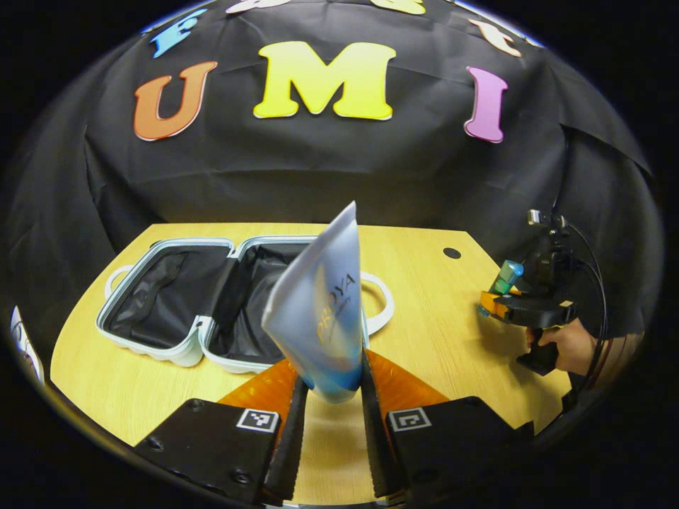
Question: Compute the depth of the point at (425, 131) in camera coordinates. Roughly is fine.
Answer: Looks like 0.46 meters.

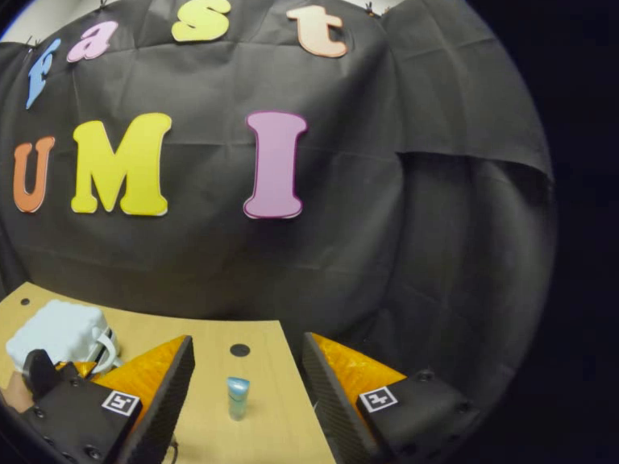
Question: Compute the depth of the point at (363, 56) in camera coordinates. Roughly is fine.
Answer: Looks like 0.75 meters.

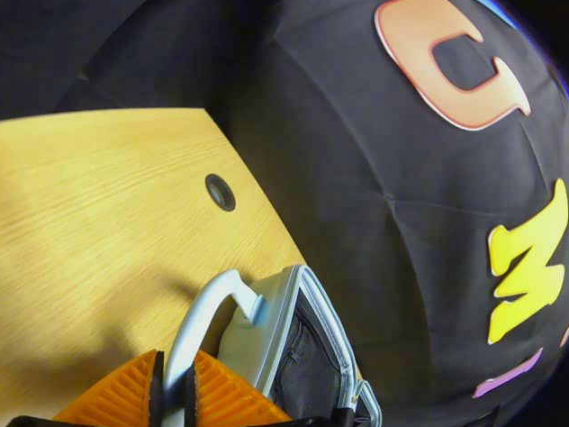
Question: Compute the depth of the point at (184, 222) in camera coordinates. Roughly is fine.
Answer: Looks like 0.22 meters.

